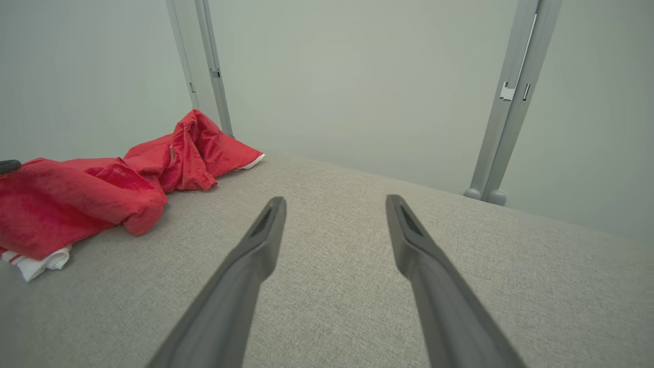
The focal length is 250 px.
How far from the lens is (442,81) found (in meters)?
0.573

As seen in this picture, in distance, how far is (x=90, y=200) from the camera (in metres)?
0.270

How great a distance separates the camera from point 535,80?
1.618 feet

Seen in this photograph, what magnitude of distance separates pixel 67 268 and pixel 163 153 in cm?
18.0

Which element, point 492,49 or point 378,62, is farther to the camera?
point 378,62

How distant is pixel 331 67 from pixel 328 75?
0.025 meters

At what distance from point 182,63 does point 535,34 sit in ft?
3.241

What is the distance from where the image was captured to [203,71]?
950 millimetres

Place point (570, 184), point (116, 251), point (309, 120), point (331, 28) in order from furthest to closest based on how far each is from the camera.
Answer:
point (309, 120), point (331, 28), point (570, 184), point (116, 251)

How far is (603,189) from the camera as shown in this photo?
0.499 meters

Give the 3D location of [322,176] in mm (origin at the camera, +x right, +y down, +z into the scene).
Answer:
(-10, -11, 436)

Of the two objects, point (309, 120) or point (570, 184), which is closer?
point (570, 184)

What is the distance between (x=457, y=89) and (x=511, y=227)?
372 millimetres

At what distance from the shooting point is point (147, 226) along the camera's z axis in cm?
30.1

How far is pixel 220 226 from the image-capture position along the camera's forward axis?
1.026 feet

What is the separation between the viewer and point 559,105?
0.489 metres

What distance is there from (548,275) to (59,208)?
528mm

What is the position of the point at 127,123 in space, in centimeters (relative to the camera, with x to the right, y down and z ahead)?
(-62.3, -18.1, 76.5)

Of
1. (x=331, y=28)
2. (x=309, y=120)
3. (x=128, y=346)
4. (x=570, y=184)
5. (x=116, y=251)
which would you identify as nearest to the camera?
(x=128, y=346)

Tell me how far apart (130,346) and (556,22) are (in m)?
0.756

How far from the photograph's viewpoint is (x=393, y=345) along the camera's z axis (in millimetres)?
185

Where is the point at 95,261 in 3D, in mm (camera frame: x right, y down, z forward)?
(-264, 90, 276)

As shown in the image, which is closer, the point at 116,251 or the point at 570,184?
the point at 116,251
